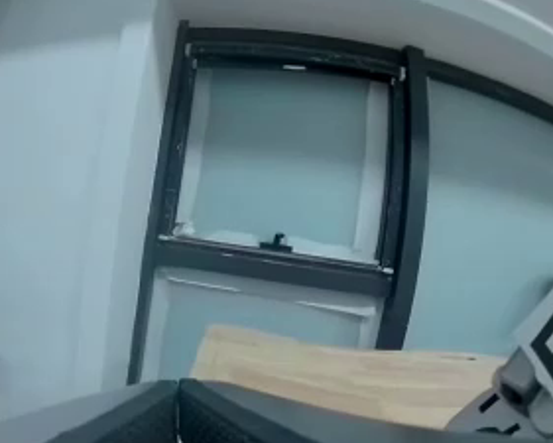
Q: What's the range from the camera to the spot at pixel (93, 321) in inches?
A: approx. 26.8 in
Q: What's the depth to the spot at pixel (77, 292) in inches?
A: approx. 27.5 in
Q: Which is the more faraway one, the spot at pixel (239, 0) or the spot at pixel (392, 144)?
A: the spot at pixel (392, 144)
